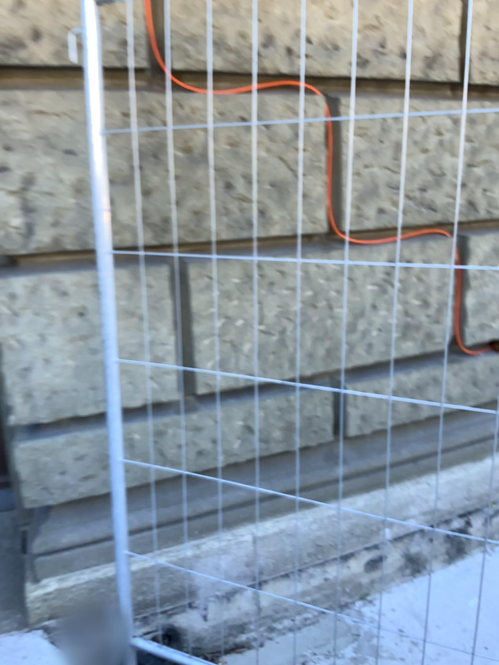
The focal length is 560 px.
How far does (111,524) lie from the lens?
1784mm

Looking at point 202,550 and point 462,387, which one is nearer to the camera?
point 202,550

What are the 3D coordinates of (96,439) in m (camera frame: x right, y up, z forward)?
(-0.49, -0.35, 1.79)

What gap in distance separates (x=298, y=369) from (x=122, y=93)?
107 centimetres

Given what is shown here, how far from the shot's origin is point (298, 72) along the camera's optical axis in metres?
1.79

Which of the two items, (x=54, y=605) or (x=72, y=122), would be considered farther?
(x=54, y=605)

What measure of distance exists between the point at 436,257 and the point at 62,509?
164 centimetres

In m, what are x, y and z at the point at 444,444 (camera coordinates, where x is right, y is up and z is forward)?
(0.83, -0.49, 2.40)

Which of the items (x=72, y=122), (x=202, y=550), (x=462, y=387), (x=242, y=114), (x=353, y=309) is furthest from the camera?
(x=462, y=387)

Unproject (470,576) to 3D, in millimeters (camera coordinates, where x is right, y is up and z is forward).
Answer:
(916, -1026, 2334)

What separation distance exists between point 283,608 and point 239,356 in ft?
3.22

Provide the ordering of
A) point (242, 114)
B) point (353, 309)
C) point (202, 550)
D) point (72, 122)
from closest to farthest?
point (72, 122) < point (242, 114) < point (202, 550) < point (353, 309)

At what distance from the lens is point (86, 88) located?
140cm

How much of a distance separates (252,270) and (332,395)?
572mm

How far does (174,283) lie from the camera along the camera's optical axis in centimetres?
165

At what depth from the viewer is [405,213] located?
7.01ft

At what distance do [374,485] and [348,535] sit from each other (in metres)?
0.24

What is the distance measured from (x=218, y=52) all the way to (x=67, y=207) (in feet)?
2.16

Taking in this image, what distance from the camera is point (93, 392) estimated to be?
1.77m

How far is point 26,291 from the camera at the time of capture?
1639mm

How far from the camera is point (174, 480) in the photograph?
6.49 ft

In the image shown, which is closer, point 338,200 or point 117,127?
point 117,127

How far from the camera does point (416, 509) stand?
2.32 meters
